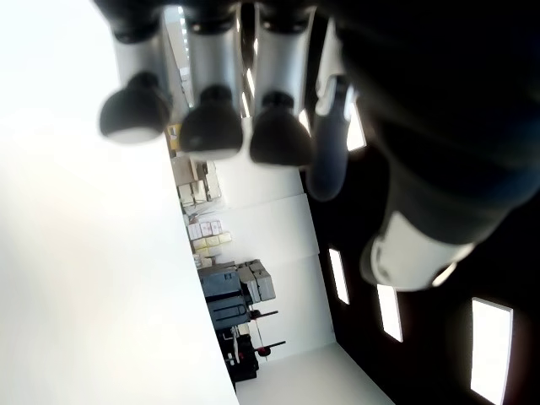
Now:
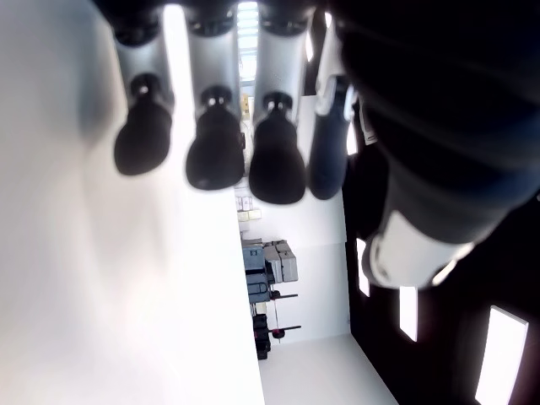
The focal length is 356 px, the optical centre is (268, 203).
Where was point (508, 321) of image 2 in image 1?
[492, 310]
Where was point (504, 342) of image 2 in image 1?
[490, 331]
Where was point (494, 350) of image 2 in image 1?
[482, 340]
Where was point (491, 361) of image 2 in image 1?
[481, 351]
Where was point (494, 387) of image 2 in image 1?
[488, 375]
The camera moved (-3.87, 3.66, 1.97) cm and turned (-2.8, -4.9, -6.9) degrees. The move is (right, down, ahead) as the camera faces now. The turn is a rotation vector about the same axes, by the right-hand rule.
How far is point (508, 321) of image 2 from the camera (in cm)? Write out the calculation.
Match in image 1: (492, 310)
Lens distortion: too large to triangulate
Depth by eye ≈ 226.5 cm
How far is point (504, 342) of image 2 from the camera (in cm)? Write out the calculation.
Match in image 1: (490, 331)
Lens distortion: too large to triangulate
Depth by eye ≈ 227.8 cm
